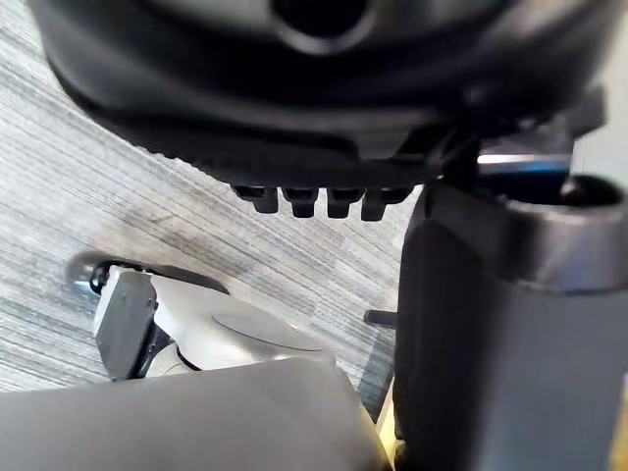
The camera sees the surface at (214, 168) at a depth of 0.062 m.
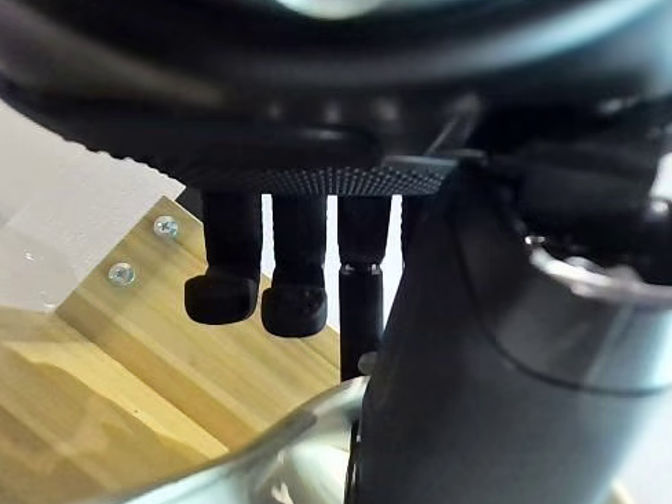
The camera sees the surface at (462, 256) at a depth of 0.053 m.
